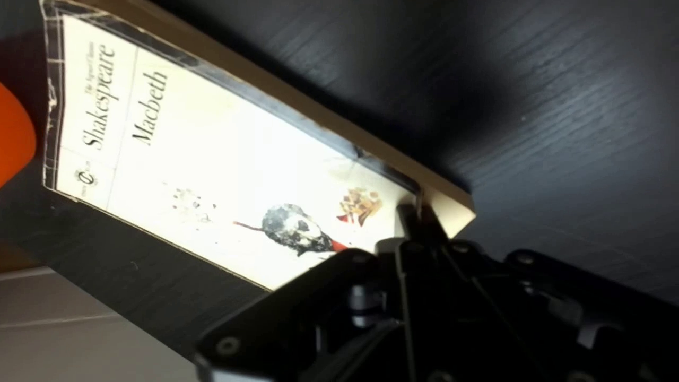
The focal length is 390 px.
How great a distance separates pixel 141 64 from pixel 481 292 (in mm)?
142

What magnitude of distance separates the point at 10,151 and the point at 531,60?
22.2cm

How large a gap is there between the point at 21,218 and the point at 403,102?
0.228 meters

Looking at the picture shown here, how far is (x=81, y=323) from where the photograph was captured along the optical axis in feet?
2.470

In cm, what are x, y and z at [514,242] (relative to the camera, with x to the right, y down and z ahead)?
(8.4, 2.4, 19.0)

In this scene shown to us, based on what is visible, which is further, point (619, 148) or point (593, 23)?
point (619, 148)

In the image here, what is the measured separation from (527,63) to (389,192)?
0.072 m

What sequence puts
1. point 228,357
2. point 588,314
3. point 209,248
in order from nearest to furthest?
point 228,357 → point 588,314 → point 209,248

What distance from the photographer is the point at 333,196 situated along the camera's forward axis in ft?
0.575

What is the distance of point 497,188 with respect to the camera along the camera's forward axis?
0.174 meters

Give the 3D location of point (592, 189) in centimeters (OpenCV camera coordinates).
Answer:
(10.8, -0.1, 16.9)

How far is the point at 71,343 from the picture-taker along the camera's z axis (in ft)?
2.340

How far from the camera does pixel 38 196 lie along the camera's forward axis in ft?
0.702

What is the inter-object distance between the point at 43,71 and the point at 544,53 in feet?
0.679

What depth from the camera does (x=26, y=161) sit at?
7.47 inches

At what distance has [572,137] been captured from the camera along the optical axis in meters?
0.157

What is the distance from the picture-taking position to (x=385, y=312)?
0.411 ft

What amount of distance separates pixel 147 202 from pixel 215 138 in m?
0.059

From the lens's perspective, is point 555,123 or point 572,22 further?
point 555,123

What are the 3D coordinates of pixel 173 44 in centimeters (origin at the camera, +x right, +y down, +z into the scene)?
(-6.1, -5.3, 14.0)

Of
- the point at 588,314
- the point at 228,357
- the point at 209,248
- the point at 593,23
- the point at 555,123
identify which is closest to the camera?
the point at 228,357

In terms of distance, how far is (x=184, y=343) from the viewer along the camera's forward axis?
0.277 m

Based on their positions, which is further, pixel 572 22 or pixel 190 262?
pixel 190 262
